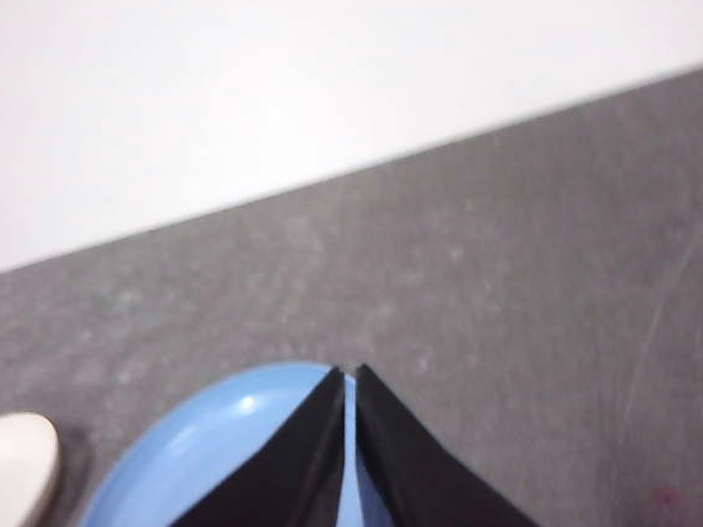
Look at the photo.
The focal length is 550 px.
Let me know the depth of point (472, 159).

66.3 centimetres.

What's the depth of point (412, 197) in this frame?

63.4 centimetres.

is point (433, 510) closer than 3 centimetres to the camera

No.

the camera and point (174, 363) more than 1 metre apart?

No.

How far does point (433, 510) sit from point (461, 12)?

67.7 centimetres.

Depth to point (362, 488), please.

11.2 centimetres.

